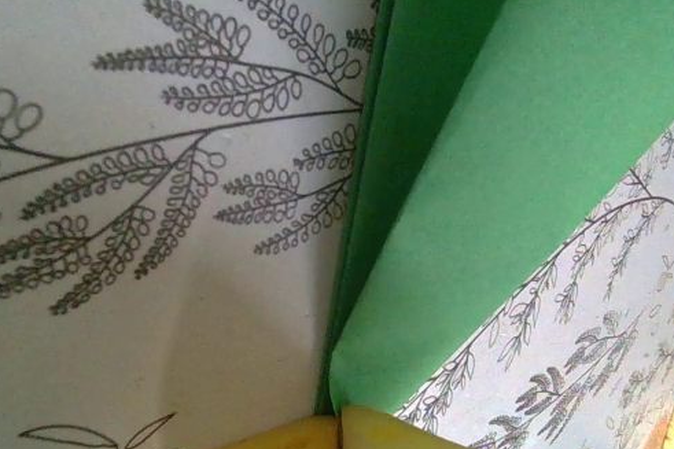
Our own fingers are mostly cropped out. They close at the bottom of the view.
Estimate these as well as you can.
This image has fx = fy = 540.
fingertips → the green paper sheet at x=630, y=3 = 7.7 cm
